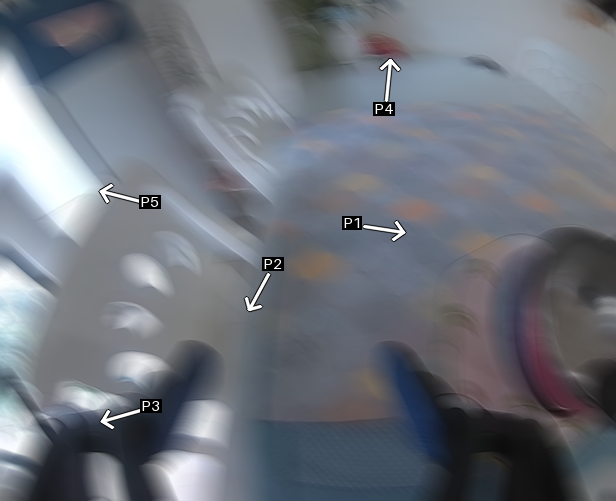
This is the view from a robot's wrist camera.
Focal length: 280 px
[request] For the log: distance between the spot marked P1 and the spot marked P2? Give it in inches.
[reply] 7.9 inches
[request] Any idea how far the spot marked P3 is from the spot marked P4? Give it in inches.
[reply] 42.0 inches
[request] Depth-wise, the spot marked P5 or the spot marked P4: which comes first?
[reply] The spot marked P5
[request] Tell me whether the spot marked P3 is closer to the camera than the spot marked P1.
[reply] Yes
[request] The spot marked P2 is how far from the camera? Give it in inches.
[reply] 12.1 inches
